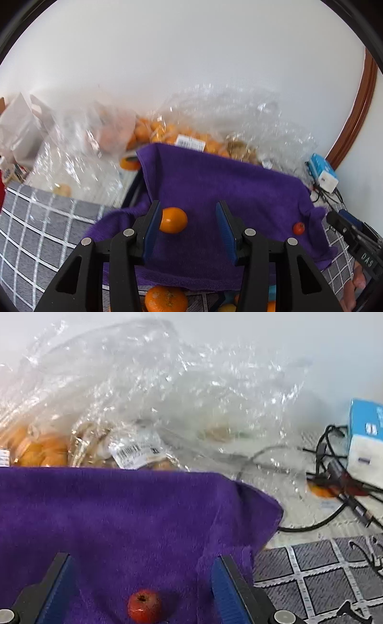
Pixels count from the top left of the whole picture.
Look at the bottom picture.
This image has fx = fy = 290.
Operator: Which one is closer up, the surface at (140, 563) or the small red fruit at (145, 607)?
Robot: Comparing how far the surface at (140, 563) and the small red fruit at (145, 607) are from the camera, the nearer is the small red fruit at (145, 607).
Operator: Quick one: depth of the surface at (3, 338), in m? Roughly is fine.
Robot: Measured from the camera, the surface at (3, 338) is 0.31 metres away.
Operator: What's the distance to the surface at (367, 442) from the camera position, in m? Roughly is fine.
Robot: Seen from the camera, the surface at (367, 442) lies at a depth of 0.29 metres.
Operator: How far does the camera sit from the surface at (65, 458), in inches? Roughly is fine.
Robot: The surface at (65, 458) lies at roughly 12 inches from the camera.
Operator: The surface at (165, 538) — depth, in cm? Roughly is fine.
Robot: The estimated depth of the surface at (165, 538) from the camera is 24 centimetres.
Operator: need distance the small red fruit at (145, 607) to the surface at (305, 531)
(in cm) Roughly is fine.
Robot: Measured point to point, the small red fruit at (145, 607) and the surface at (305, 531) are 16 centimetres apart.
